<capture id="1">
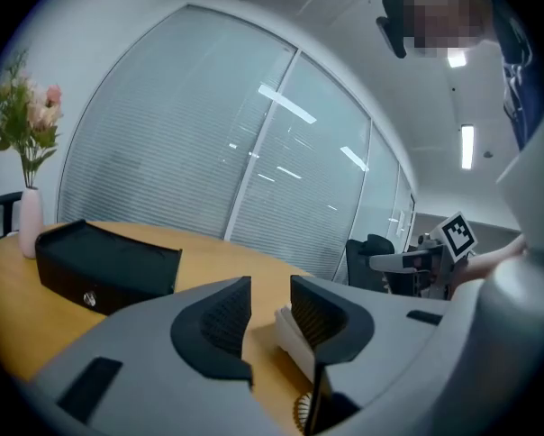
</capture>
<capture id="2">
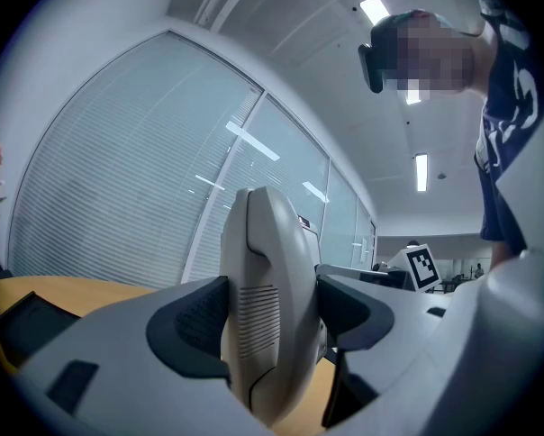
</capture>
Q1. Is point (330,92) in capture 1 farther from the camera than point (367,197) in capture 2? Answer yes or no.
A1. No

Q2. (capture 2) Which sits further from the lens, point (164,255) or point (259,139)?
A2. Point (259,139)

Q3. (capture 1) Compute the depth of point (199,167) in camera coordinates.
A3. 62.1 cm

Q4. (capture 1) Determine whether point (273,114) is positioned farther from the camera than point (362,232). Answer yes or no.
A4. No

